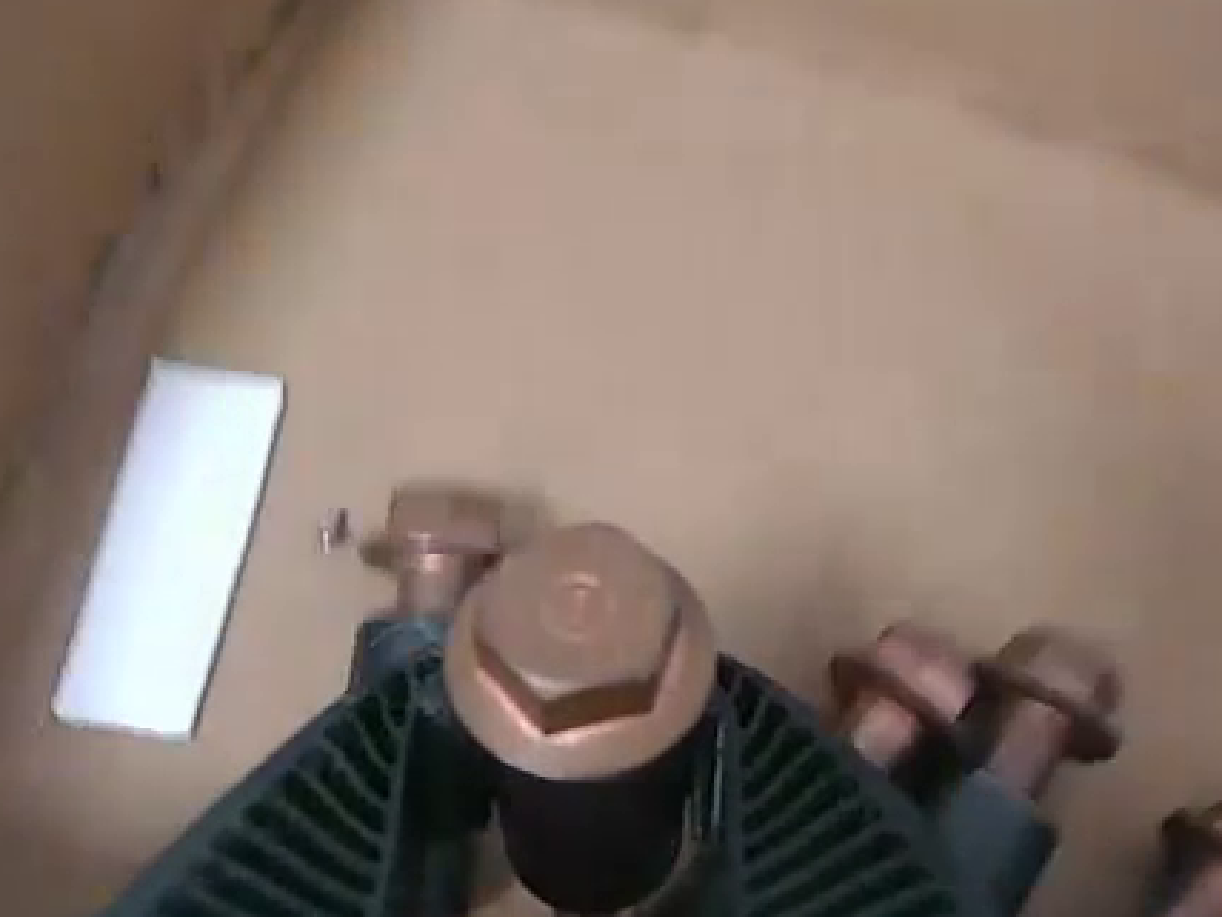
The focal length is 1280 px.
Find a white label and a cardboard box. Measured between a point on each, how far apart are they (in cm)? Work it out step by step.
White label: pixel (169, 544), depth ≈ 17.7 cm
Cardboard box: pixel (666, 238), depth ≈ 21.0 cm
Difference across the image ≈ 8.3 cm
Depth difference = 21.0 − 17.7 = 3.3 cm
Total distance = √(difference across the image² + depth difference²) = √(8.3² + 3.3²) = 8.9 cm
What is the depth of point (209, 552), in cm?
17.7
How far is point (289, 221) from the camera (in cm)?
19.9
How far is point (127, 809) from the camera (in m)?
0.16
